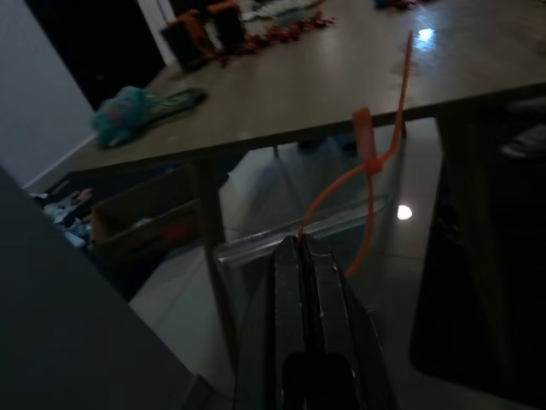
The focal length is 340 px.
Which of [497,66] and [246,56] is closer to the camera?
[497,66]

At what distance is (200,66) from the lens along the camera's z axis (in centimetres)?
70.5

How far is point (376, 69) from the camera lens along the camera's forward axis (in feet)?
1.464

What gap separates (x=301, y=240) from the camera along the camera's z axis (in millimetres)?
107

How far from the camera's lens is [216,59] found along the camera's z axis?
71.0 cm

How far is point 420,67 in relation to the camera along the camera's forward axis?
0.415m

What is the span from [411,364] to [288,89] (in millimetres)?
750

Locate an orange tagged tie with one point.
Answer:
[370, 162]

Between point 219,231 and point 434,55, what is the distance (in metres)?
0.483

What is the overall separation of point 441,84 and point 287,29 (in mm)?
436

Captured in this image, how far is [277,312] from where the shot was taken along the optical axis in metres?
0.073

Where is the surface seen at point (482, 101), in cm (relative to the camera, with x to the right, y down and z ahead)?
(19.8, -10.0, 32.5)

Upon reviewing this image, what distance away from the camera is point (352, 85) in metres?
0.429

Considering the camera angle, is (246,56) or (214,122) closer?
(214,122)

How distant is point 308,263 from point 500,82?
1.177 feet

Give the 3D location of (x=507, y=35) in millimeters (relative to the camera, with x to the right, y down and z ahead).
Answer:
(288, -211, 423)

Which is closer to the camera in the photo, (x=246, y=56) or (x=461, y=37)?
(x=461, y=37)

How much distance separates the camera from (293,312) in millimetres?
74
